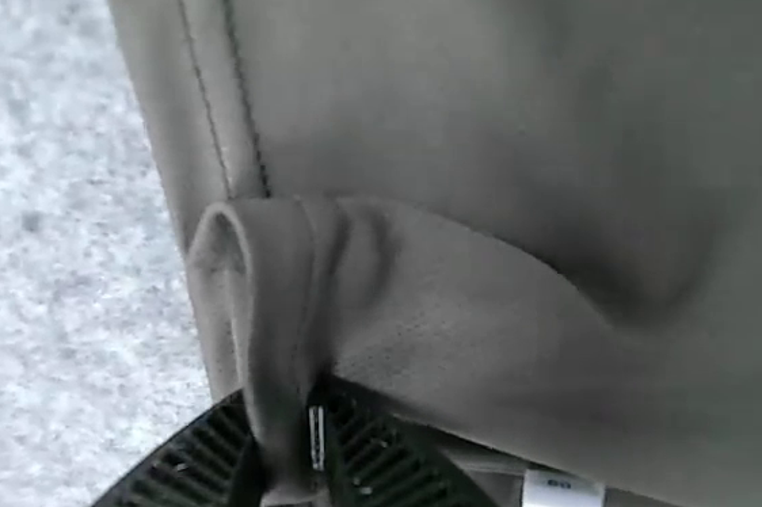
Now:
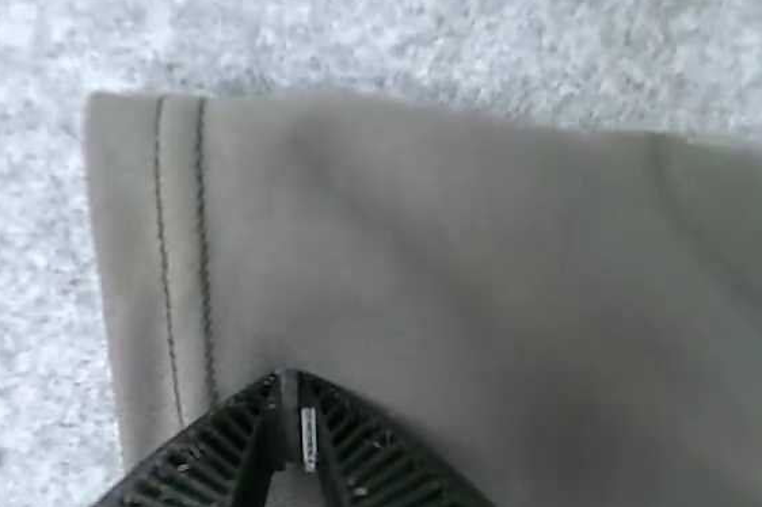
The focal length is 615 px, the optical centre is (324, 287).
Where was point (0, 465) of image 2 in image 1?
[39, 235]
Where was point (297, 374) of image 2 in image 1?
moved
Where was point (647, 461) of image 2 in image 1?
[738, 163]
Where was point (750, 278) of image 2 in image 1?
out of view
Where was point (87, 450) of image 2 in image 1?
[124, 212]
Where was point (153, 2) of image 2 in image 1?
out of view
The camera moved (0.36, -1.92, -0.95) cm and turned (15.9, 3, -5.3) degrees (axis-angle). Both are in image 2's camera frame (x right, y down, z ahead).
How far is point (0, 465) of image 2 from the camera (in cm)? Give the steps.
Match in image 1: (39, 235)
Lens distortion: small
Corrected for the turn = (39, 235) rotated by (-15.9, -3, 5.3) degrees = (-6, 379)
Shift in y = 379 - 465 = -86 px
Pixels from centre = 379 - 287 = 92 px
Depth = (focal length * move down - pixels from centre * move ahead) / shift = (615 * (-1.92) - 92 * (-0.95)) / (-86) = (-1180.8 - (-87.4)) / (-86) = -1093.4 / (-86) = 12.7 cm
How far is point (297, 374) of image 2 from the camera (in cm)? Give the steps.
Match in image 1: it moved, so can't triangulate
Depth ~ 12.3 cm
